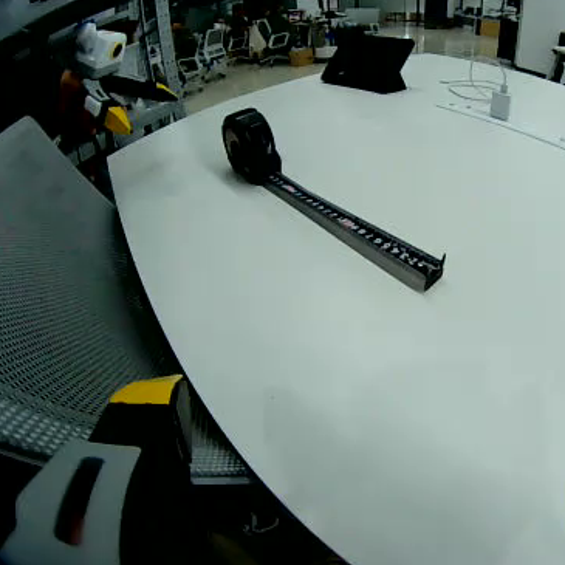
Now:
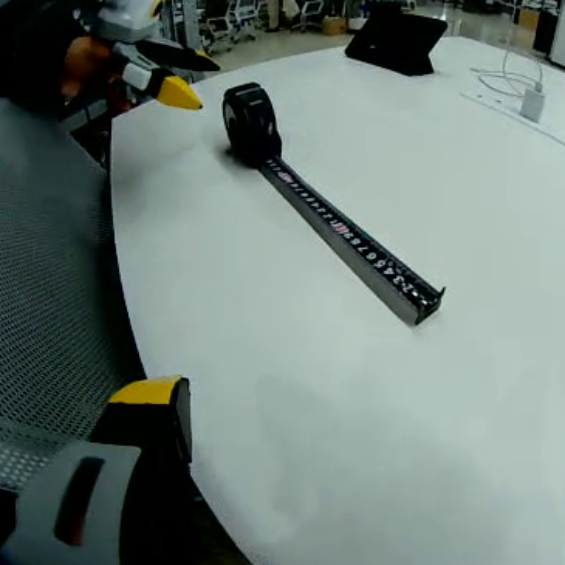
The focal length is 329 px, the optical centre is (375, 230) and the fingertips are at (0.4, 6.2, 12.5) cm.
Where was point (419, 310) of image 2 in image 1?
[426, 277]
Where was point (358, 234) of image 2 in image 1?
[363, 225]
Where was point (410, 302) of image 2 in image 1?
[418, 271]
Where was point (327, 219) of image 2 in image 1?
[333, 217]
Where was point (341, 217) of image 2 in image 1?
[345, 214]
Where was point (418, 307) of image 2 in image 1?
[425, 274]
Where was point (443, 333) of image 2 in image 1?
[449, 296]
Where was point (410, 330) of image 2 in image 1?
[420, 295]
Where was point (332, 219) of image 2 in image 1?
[337, 216]
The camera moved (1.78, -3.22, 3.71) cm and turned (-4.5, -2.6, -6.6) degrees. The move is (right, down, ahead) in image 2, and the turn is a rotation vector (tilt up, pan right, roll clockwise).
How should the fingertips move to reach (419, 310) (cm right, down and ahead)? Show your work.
Match in image 1: (426, 277)
Lens distortion: small
Corrected for the turn = (426, 277) rotated by (4.5, 2.6, 6.6) degrees = (437, 258)
Disparity in y = 258 - 310 = -52 px
Pixels from centre = 258 - 230 = 28 px
Depth = (focal length * move down - pixels from centre * move ahead) / disparity = (329 * (-3.22) - 28 * 3.71) / (-52) = (-1059.38 - 103.88) / (-52) = -1163.26 / (-52) = 22.4 cm
Right of the camera: about 3.0 cm
Down from the camera: about 5.6 cm
From the fingertips = (right, down, depth) - fingertips = (3.0, 5.6, 22.4) - (0.4, 6.2, 12.5) = (2.6, -0.6, 9.9) cm
Between the fingers? no
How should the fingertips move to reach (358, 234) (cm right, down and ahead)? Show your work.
Match in image 1: (363, 225)
Lens distortion: small
Corrected for the turn = (363, 225) rotated by (4.5, 2.6, 6.6) degrees = (380, 199)
Disparity in y = 199 - 234 = -35 px
Pixels from centre = 199 - 230 = -31 px
Depth = (focal length * move down - pixels from centre * move ahead) / disparity = (329 * (-3.22) - (-31) * 3.71) / (-35) = (-1059.38 - (-115.01)) / (-35) = -944.37 / (-35) = 27.0 cm
Right of the camera = (x - centre x) * depth / focal length = (358 - 375) * 27.0 / 329 = -1.4 cm
Down from the camera = (y - centre y) * depth / focal length = (234 - 230) * 27.0 / 329 = 0.3 cm
From the fingertips = (right, down, depth) - fingertips = (-1.4, 0.3, 27.0) - (0.4, 6.2, 12.5) = (-1.8, -5.9, 14.5) cm
Between the fingers? no
